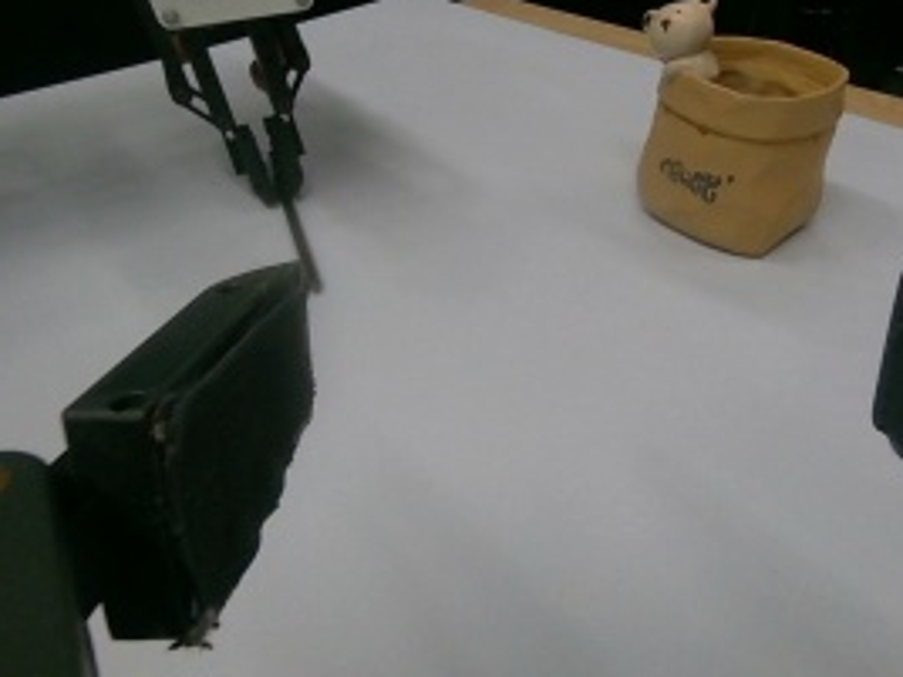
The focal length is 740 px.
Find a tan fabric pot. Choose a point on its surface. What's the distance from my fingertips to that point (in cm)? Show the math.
Where the fingertips would meet: at (578, 314), depth ≈ 11.2 cm
Tan fabric pot: at (742, 126), depth ≈ 29.7 cm
Ahead = object depth − fingertip depth = 29.7 − 11.2 = 18.5 cm
Right of the fingertips ≈ 8.1 cm
Down from the fingertips ≈ -6.6 cm
Straight-line distance = √(ahead² + right² + down²) = √(18.5² + 8.1² + (-6.6)²) = 21.2 cm
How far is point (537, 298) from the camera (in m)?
0.312
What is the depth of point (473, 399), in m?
0.265
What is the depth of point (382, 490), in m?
0.233
